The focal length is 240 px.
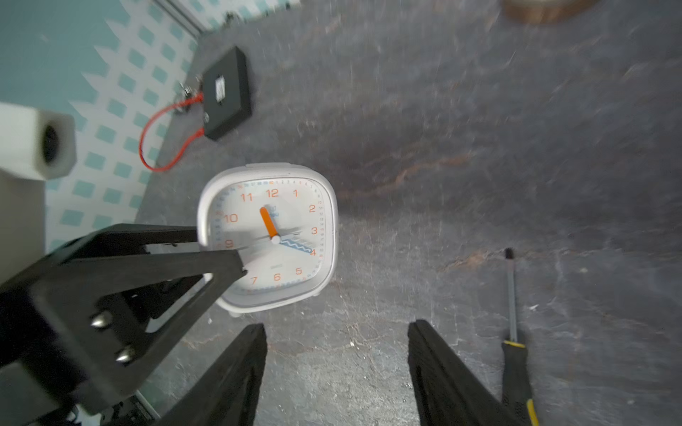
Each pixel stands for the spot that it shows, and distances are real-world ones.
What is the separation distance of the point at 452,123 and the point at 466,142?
0.028m

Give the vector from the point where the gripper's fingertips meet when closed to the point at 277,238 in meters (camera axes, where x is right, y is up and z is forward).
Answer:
(-0.044, 0.028, 0.083)

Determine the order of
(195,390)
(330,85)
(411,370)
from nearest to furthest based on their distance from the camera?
(195,390), (411,370), (330,85)

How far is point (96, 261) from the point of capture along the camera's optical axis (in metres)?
0.116

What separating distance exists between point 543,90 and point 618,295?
0.184m

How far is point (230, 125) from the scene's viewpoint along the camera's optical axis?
45.4cm

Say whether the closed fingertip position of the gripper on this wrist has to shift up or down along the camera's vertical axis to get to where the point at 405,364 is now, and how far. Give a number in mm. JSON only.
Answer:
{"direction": "down", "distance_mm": 98}

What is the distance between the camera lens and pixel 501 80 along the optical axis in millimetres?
264

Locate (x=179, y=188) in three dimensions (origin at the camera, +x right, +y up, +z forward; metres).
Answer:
(-0.323, 0.034, 0.494)

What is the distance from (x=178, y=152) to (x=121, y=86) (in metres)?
0.197

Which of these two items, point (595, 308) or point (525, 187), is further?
point (525, 187)

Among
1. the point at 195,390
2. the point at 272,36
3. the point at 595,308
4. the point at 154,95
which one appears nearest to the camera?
the point at 195,390

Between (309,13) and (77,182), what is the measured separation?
0.573 metres

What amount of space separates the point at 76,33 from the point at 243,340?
72.0 cm

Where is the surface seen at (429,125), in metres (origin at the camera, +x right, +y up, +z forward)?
(0.114, 0.091, 0.288)

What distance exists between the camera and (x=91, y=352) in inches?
4.47

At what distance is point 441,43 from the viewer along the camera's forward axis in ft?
1.007

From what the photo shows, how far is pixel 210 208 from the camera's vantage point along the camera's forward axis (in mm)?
158

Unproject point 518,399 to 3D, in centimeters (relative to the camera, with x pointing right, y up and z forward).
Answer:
(14.1, -14.0, 18.4)

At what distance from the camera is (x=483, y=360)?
0.214m

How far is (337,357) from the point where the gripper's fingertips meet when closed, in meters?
0.207

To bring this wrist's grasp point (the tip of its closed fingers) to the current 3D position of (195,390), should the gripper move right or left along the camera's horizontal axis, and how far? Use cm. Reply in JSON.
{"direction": "left", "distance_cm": 3.8}

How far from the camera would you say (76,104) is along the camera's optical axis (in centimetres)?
48.4

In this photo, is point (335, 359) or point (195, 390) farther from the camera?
point (335, 359)

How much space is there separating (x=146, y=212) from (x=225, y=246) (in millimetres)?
502

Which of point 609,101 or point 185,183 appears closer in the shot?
point 609,101

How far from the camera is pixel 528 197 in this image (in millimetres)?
228
